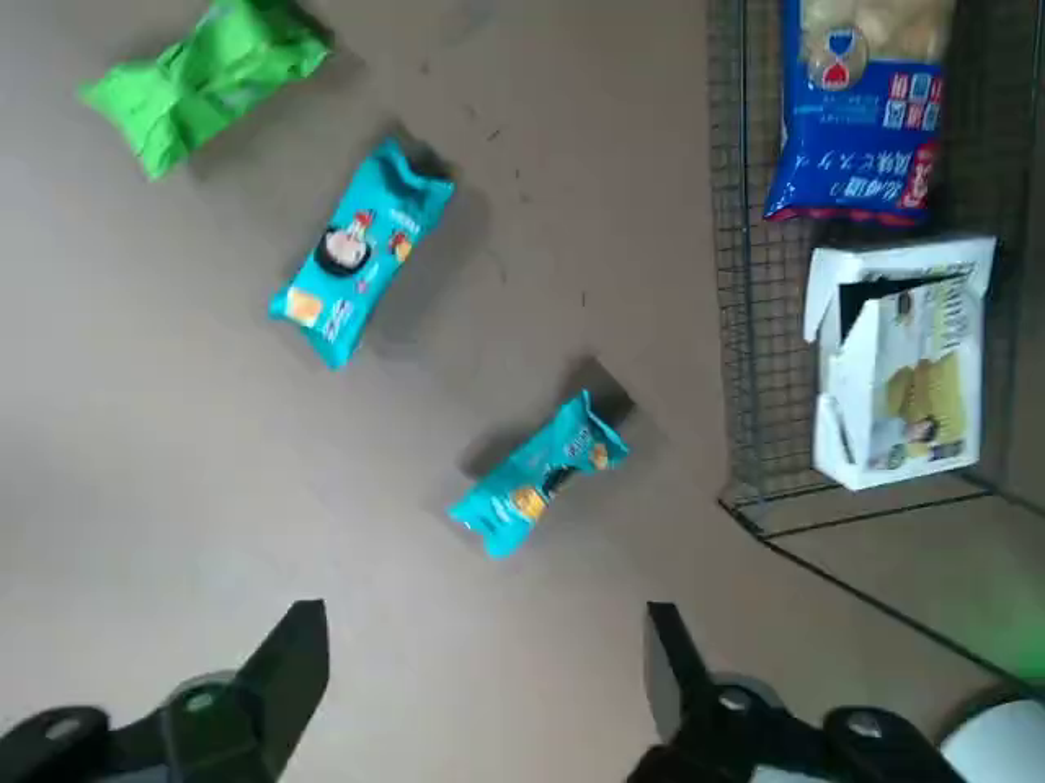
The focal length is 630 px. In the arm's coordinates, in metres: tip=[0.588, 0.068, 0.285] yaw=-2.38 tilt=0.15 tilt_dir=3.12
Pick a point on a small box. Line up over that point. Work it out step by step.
Small box: pixel (895, 362)
Where the gripper would land: (467, 383)
Offset right in the image ≈ 0.265 m
Offset up in the image ≈ 0.018 m
Image right, in the arm's axes = (cos(yaw), sin(yaw)) = (cos(-2.38), sin(-2.38)) = (-0.724, -0.690)
Image up, in the arm's axes = (-sin(yaw), cos(yaw)) = (0.690, -0.724)
Move = offset right × image right + offset up × image up = 0.265 × (-0.724, -0.690) + 0.018 × (0.690, -0.724) = (-0.179, -0.196) m
Goal = tip + move = (0.588, 0.068) + (-0.179, -0.196) = (0.409, -0.128) m
Length of the move = √((-0.179)² + (-0.196)²) = 0.265 m
Lined up before the move (within 0.02 m)? 0.265 ≥ 0.02, so no
